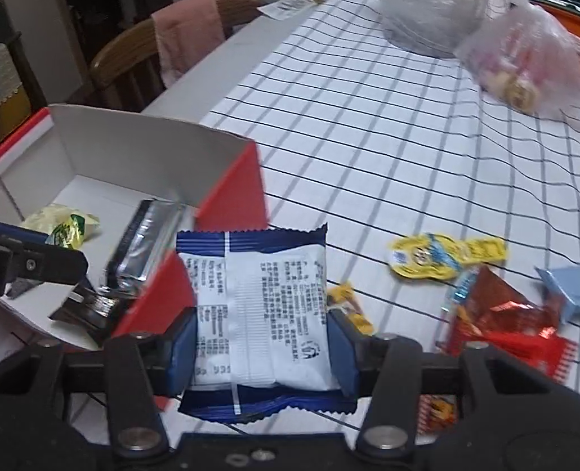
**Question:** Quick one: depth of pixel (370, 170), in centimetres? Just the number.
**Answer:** 46.7

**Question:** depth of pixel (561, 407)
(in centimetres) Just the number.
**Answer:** 5.9

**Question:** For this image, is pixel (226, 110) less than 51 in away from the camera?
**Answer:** Yes.

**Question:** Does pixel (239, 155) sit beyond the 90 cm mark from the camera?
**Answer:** No.

